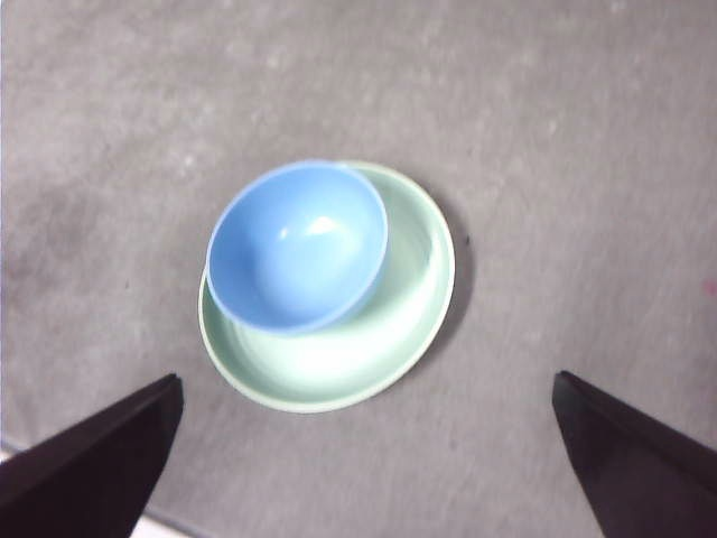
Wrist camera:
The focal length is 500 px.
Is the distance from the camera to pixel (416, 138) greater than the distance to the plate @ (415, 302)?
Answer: yes
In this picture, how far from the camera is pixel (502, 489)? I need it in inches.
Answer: It's about 12.1 in away.
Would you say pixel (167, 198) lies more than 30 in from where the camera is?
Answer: no
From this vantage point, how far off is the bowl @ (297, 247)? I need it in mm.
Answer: It's about 416 mm away.
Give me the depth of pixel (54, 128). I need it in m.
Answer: Its depth is about 0.583 m.
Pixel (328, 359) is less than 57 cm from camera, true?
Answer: yes
